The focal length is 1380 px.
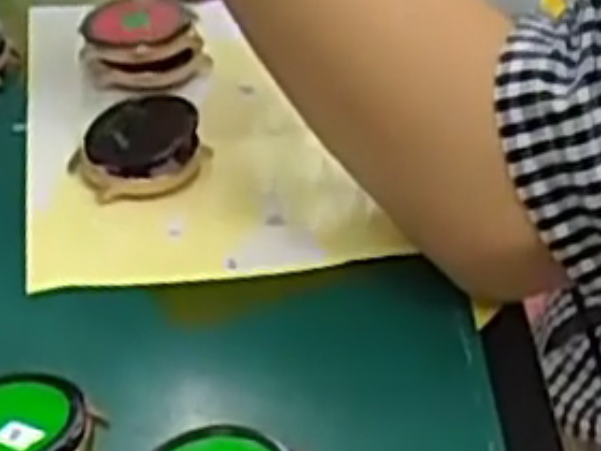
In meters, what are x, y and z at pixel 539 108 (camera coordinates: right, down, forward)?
(0.070, -0.034, 0.405)

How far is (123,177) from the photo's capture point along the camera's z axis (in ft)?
1.66

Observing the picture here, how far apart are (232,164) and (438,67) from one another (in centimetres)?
12.8

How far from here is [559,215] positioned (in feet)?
1.36

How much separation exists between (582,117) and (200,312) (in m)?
0.14

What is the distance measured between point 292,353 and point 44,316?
8.3 centimetres

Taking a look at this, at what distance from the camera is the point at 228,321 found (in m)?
0.46

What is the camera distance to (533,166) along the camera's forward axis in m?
0.41

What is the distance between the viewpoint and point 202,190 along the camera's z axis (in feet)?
1.65

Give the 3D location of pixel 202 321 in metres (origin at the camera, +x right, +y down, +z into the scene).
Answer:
(-0.032, 0.032, 0.458)

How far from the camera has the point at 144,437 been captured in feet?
1.38

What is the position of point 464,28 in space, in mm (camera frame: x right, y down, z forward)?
(51, -61, 426)

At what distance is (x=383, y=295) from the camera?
0.47 meters

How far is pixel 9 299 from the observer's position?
0.46 meters

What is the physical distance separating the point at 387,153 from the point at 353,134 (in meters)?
0.02

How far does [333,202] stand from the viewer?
52.7 centimetres

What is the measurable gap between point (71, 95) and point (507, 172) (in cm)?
20.7

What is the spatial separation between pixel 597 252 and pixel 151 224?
0.535ft
